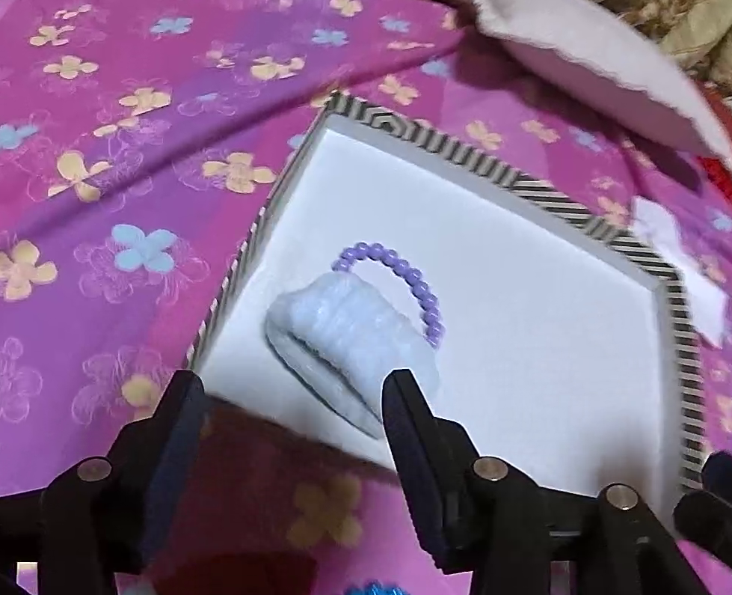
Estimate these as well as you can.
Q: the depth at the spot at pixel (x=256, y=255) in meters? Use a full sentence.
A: The photo places the spot at pixel (x=256, y=255) at a depth of 0.240 metres.
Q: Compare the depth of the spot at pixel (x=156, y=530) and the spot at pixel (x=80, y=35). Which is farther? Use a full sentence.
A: Of the two, the spot at pixel (x=156, y=530) and the spot at pixel (x=80, y=35), the farther is the spot at pixel (x=80, y=35).
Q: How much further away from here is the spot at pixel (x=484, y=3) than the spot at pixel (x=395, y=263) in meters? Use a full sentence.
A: The depth of the spot at pixel (x=484, y=3) exceeds that of the spot at pixel (x=395, y=263) by 0.144 metres.
